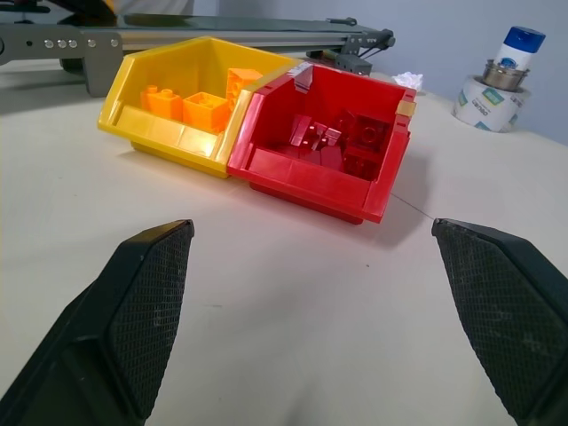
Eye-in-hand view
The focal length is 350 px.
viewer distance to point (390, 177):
9 inches.
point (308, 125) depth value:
12 inches.
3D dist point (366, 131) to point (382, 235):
4 inches.
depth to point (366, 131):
12 inches.
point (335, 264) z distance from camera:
9 inches.
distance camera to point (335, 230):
10 inches.
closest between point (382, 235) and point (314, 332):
Point (314, 332).
